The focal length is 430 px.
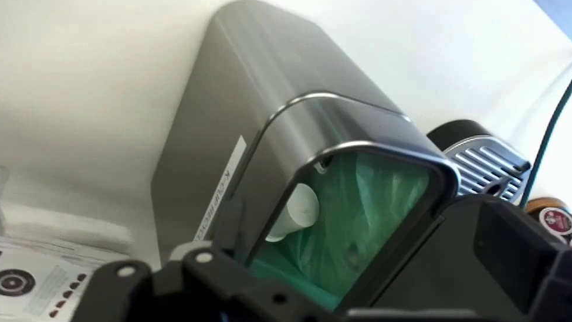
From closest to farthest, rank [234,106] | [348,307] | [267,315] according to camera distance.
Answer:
[267,315], [234,106], [348,307]

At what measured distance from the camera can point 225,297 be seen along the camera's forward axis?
94 millimetres

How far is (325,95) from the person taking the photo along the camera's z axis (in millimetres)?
256

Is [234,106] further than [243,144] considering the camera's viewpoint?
Yes

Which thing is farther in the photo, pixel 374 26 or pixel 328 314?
pixel 374 26

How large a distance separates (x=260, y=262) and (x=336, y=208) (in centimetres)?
9.7

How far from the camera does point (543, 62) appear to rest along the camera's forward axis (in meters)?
0.526

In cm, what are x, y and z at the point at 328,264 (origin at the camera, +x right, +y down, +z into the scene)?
(3.4, 8.3, 34.4)

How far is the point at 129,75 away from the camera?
14.61 inches

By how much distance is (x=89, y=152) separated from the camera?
0.403 meters

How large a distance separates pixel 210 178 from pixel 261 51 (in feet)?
0.310

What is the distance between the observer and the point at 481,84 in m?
0.515

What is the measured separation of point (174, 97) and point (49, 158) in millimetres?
128

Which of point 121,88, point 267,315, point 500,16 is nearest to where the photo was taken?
point 267,315

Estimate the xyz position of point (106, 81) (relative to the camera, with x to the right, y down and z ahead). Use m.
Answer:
(-0.154, -0.068, 0.368)

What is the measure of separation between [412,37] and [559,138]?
334 mm

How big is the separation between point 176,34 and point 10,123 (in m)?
0.160

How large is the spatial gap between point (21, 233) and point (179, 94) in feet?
0.718

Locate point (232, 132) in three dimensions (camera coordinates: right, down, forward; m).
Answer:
(-0.035, -0.019, 0.280)

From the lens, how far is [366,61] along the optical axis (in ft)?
1.451

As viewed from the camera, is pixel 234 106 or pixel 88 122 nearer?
pixel 234 106

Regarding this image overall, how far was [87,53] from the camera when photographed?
1.147ft

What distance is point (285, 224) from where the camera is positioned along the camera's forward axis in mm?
360
